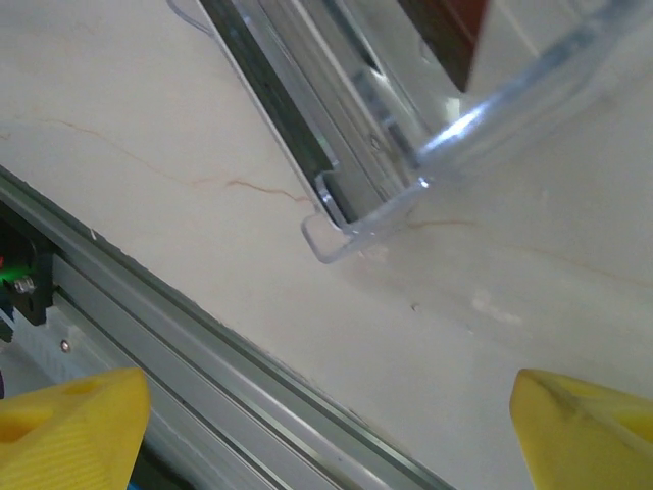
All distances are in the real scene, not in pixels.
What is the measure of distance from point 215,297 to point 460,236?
0.11 m

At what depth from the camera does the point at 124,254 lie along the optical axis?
8.49 inches

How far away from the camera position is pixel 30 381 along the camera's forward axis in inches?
13.34

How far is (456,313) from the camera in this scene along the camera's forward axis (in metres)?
0.12

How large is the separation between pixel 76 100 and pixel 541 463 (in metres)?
0.25

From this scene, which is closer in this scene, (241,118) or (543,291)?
(543,291)

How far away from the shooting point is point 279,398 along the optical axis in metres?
0.17

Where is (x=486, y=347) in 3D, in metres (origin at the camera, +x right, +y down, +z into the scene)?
(0.048, 0.031, 0.119)

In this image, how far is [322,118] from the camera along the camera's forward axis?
132mm

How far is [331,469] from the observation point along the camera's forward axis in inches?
6.49

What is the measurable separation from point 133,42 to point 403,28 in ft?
0.42

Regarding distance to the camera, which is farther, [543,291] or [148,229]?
[148,229]

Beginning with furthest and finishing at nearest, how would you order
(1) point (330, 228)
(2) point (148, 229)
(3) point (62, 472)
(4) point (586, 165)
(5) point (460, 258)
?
(2) point (148, 229), (1) point (330, 228), (5) point (460, 258), (4) point (586, 165), (3) point (62, 472)

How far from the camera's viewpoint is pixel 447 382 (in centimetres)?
12.9

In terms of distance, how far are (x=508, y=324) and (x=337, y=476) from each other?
100 millimetres

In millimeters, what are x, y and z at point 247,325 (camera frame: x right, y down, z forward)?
(-34, 35, 175)

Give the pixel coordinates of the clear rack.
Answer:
(367, 213)

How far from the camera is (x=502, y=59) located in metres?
0.10
